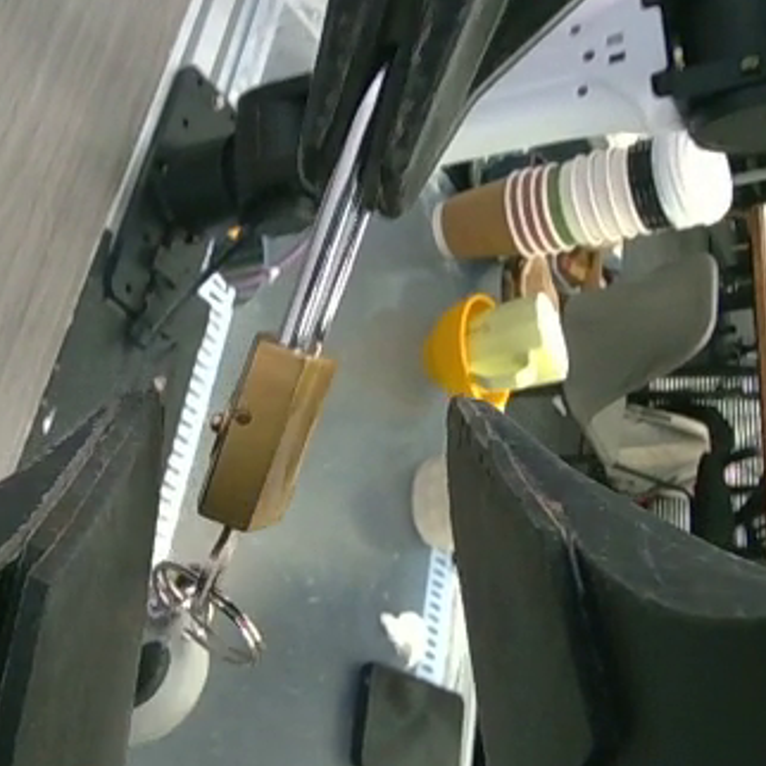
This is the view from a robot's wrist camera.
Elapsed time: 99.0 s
**How much space is there between your fingertips and the tiny brass padlock seen at column 267, row 429 (centimetres)? Roughly is fine. Reply in plain English.**
Distance from the fingertips to the tiny brass padlock seen at column 267, row 429: 3 centimetres.

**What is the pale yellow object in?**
The pale yellow object is in a rounded orange-yellow container.

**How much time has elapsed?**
The elapsed time is 99.0 s.

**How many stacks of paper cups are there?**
There is one stack of paper cups.

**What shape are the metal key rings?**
Round loops

